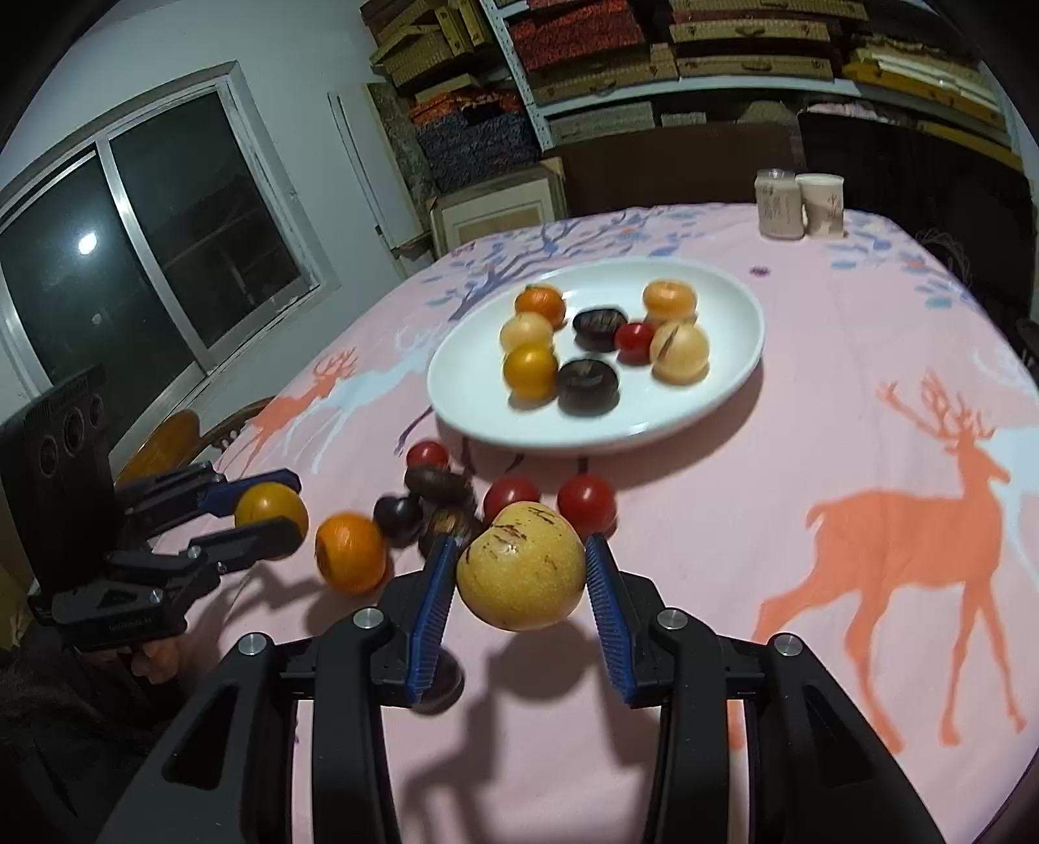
Question: Answer right or left: where is the paper cup @ (x=820, y=189) relative to the speckled yellow fruit @ (x=521, y=572) in the photo?
Answer: right

Question: Imagine sliding the dark fruit @ (x=589, y=382) to where the paper cup @ (x=820, y=189) is: how far left/right, up/down and forward/back does it go, by the camera's axes?
Answer: 33.5 cm right, then 28.4 cm up, then 8.0 cm forward

Question: For the white plate @ (x=467, y=388), the stationary target, which direction must the paper cup @ (x=820, y=189) be moved horizontally in the image?
Answer: left

Question: Considering the gripper fingers open to 9 cm, is the dark fruit @ (x=589, y=382) narrow enough to fit between them? Return a boolean.
Answer: true

